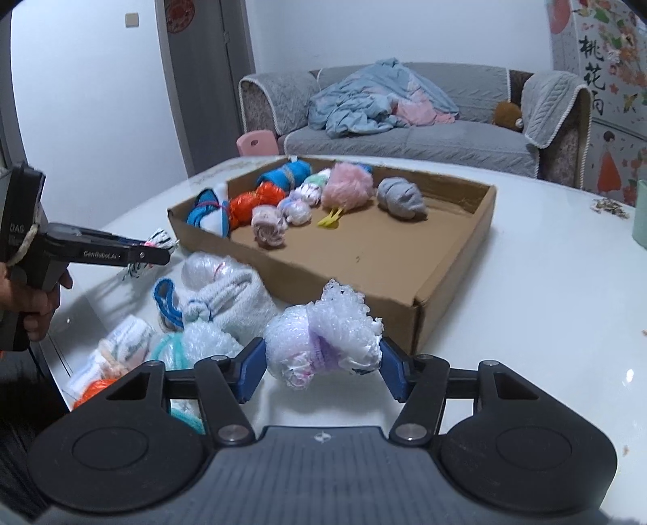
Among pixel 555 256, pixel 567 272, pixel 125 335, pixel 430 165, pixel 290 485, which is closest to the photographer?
pixel 290 485

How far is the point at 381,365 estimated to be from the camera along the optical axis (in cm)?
11.9

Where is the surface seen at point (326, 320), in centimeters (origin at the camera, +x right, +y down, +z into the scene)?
(0.2, 1.9, 12.8)

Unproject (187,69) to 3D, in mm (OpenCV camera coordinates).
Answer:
(-1040, -1595, 1747)

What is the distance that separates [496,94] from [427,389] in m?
1.762

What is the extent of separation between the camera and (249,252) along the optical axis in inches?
9.00

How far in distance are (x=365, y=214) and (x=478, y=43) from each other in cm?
170.5

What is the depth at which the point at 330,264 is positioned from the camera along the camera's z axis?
10.79 inches

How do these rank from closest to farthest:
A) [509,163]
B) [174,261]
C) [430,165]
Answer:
[174,261], [430,165], [509,163]

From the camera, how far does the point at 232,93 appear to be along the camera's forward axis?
1.880 m

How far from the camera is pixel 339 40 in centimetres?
149.9

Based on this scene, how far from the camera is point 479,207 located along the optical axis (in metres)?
0.234

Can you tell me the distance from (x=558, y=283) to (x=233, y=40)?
239.8 centimetres

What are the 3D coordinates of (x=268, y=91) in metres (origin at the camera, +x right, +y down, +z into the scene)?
(-0.260, -0.904, 1.256)

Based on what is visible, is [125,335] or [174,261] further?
[174,261]

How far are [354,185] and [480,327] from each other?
8.68 inches

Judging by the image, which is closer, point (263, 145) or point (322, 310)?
point (322, 310)

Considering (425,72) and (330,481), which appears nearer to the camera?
(330,481)

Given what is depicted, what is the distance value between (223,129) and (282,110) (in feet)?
3.095

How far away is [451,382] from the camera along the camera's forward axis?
0.085m

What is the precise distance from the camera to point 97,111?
950 mm

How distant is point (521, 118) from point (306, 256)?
1479mm

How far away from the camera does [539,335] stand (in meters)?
0.175
